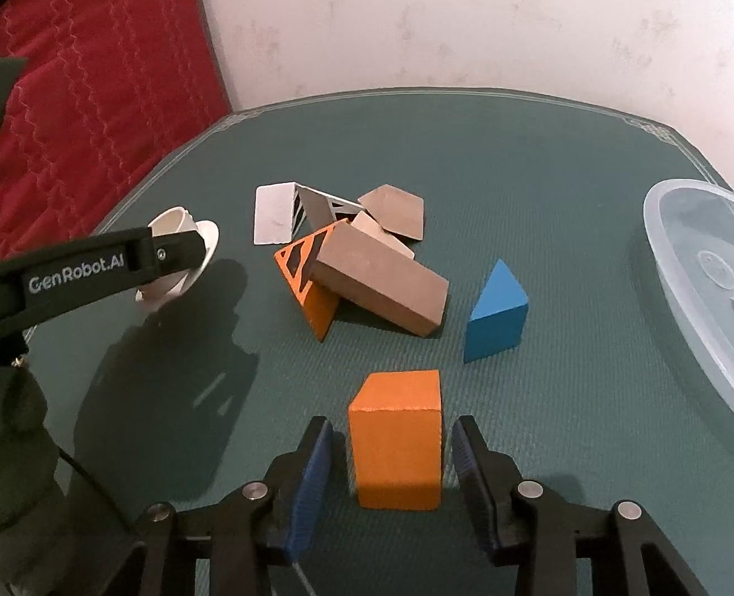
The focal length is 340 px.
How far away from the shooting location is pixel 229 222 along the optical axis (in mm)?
257

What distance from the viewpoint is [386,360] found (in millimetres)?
147

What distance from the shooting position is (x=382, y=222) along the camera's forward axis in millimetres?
184

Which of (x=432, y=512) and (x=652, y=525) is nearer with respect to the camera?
(x=652, y=525)

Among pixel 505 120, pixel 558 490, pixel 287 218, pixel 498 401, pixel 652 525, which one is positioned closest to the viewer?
pixel 652 525

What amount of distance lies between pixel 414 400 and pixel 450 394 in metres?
0.032

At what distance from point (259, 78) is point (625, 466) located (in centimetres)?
73.6

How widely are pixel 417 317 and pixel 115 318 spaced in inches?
8.76

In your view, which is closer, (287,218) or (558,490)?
(558,490)

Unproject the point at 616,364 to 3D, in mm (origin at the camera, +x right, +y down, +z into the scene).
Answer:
(112, 27, 122)

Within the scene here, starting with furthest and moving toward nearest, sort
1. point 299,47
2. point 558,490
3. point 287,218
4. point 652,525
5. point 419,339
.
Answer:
point 299,47 > point 287,218 > point 419,339 > point 558,490 > point 652,525

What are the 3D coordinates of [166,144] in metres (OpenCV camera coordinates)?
(-0.327, -0.255, 0.449)

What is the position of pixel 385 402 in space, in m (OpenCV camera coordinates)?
(0.006, 0.033, 0.106)

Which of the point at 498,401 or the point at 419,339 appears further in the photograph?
the point at 419,339

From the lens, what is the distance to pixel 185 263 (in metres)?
0.146

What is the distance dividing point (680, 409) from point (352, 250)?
166 millimetres

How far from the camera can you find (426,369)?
140mm

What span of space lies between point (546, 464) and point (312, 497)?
0.277 ft

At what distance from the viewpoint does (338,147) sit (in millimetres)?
318

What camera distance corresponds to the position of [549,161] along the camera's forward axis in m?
0.250

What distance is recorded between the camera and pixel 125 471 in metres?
0.127

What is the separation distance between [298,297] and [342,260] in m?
0.024

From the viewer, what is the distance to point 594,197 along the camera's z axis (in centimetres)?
20.9
